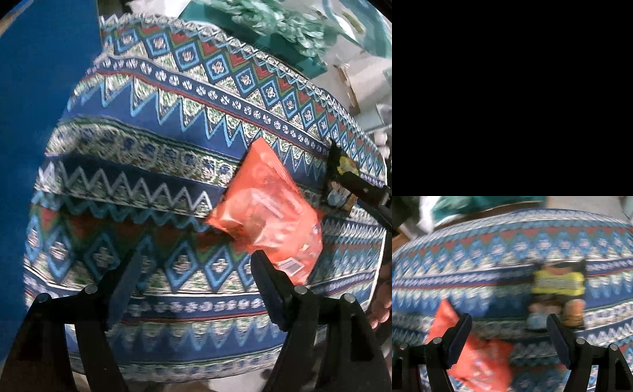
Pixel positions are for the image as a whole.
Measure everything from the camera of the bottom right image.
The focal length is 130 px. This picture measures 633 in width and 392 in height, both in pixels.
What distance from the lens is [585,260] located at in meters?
0.154

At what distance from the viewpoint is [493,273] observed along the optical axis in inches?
6.67

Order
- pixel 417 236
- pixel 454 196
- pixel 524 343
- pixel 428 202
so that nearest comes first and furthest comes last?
pixel 524 343 < pixel 454 196 < pixel 428 202 < pixel 417 236

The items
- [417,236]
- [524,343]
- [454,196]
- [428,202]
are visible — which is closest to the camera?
[524,343]

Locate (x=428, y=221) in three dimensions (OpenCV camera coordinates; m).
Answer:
(-0.197, -0.164, 0.208)

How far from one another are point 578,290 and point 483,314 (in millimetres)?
126

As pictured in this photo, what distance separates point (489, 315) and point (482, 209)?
0.180m

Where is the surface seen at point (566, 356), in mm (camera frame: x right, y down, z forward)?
(34, 41, 68)

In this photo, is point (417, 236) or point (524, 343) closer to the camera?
point (524, 343)

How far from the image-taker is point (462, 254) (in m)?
0.186

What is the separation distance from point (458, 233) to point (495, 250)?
89mm

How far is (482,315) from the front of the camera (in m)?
0.161

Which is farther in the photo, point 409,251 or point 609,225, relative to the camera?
point 409,251

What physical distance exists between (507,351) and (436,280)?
15.8 centimetres

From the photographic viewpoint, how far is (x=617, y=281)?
0.453ft

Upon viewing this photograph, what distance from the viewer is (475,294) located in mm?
167

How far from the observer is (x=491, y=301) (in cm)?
16.2

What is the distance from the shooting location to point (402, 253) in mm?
226

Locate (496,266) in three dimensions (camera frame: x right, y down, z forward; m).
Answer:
(-0.023, -0.038, 0.171)

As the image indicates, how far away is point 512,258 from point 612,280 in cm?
15.2

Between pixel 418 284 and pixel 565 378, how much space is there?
28.5 cm

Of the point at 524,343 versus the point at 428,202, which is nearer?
the point at 524,343

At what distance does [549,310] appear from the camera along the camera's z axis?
0.479 feet
